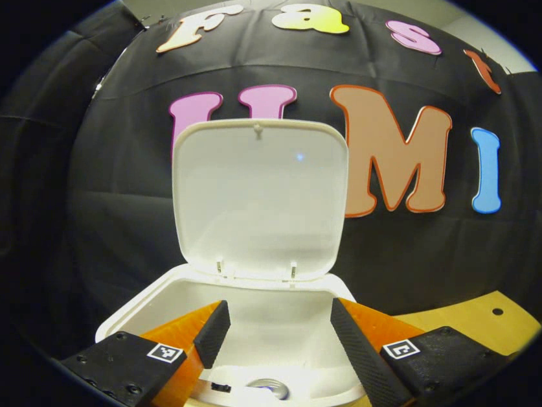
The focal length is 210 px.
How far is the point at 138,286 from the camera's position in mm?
484

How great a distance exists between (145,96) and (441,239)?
914mm

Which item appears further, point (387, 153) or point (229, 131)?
point (387, 153)

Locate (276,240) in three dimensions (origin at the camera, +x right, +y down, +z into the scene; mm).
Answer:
(6, 44, 215)

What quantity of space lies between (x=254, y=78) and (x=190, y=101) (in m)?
0.161

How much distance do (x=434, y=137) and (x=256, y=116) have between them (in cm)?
40.7

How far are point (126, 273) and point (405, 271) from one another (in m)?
0.792

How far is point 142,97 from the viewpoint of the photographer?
423 mm

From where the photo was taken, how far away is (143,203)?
17.75 inches

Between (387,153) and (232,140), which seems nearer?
(232,140)

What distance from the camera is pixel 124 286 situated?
489 mm

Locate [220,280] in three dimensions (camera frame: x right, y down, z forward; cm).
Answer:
(-6.1, 10.4, 22.2)

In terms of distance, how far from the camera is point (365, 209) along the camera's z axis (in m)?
0.392

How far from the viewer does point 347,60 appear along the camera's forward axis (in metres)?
0.350

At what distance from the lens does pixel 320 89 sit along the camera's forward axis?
14.24 inches

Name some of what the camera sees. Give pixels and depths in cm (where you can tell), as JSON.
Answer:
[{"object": "white desktop garbage bin", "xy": [159, 304], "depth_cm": 15.8}, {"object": "pop can", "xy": [270, 387]}]

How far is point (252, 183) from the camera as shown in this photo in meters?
0.200
